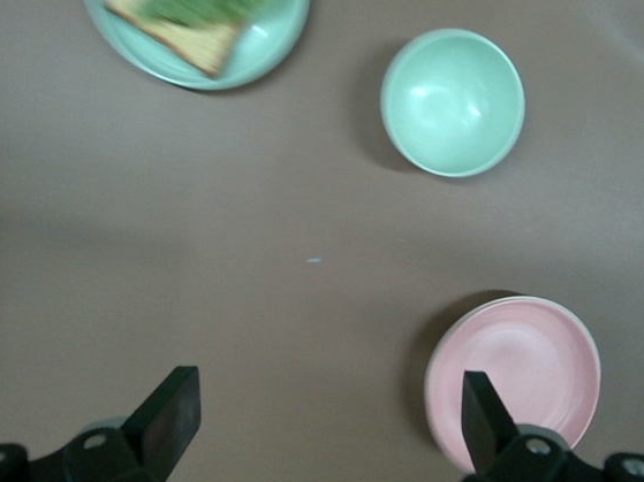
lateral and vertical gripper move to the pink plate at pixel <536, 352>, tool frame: 208 mm right, 109 mm down
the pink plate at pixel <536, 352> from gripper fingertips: 401 mm
